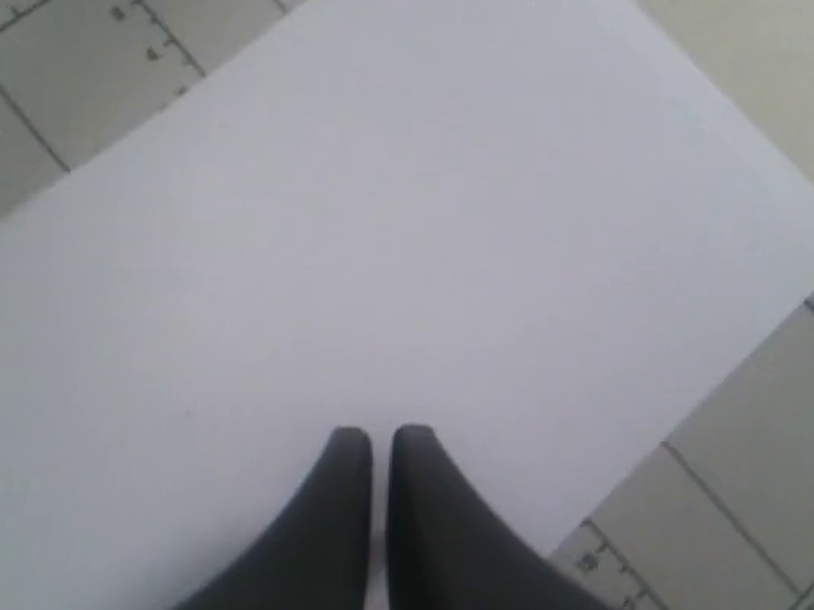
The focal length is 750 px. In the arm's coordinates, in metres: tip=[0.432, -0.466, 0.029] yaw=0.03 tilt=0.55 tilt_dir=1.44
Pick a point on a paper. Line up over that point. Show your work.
Paper: pixel (486, 221)
Where the gripper would land: (383, 526)
Offset right in the picture ≈ 0.021 m
Offset up in the picture ≈ 0.061 m
Picture right, in the arm's axes = (cos(yaw), sin(yaw)) = (cos(0.03), sin(0.03)) = (1.000, 0.030)
Picture up, in the arm's axes = (-sin(yaw), cos(yaw)) = (-0.030, 1.000)
Move = offset right × picture right + offset up × picture up = 0.021 × (1.000, 0.030) + 0.061 × (-0.030, 1.000) = (0.019, 0.062) m
Goal = tip + move = (0.432, -0.466) + (0.019, 0.062) = (0.451, -0.404) m
Length of the move = √(0.019² + 0.062²) = 0.065 m
Lined up before the move (within 0.02 m)? 0.065 ≥ 0.02, so no
